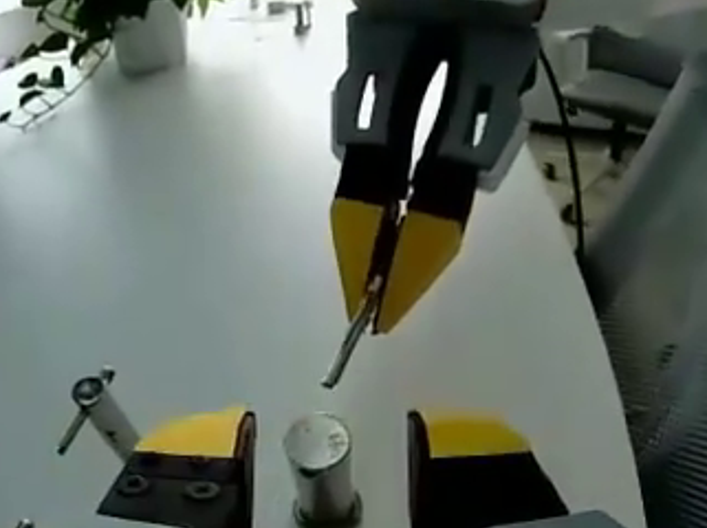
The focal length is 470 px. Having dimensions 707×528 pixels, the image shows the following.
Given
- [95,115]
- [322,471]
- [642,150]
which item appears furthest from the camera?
[95,115]

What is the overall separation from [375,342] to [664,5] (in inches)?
10.04

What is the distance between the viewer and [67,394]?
0.208 meters

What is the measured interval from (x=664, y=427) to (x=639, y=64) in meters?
1.968

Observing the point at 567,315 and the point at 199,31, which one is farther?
the point at 199,31

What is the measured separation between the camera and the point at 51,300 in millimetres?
264

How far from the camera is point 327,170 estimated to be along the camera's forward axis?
0.393m

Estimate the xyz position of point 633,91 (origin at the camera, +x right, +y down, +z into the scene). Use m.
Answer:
(1.077, -0.616, 1.446)

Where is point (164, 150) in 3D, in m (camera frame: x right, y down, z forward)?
(-0.193, -0.113, 0.436)

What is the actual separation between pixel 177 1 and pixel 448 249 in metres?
0.638

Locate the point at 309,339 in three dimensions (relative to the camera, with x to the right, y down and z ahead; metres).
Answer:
(-0.023, 0.041, 0.246)

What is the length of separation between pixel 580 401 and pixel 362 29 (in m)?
0.203

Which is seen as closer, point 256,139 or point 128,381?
point 128,381

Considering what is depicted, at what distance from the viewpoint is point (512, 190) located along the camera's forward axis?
0.361m

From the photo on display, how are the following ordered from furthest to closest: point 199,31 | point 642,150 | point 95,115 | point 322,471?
1. point 199,31
2. point 95,115
3. point 642,150
4. point 322,471

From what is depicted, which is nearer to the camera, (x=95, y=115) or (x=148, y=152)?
(x=148, y=152)

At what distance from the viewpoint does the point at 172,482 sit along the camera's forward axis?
77 millimetres

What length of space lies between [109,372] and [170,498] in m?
0.096

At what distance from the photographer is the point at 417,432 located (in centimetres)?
10.3

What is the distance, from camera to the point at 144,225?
1.085ft

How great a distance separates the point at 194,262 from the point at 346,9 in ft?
3.576

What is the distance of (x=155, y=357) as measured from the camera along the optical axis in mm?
233

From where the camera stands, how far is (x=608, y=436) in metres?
0.188
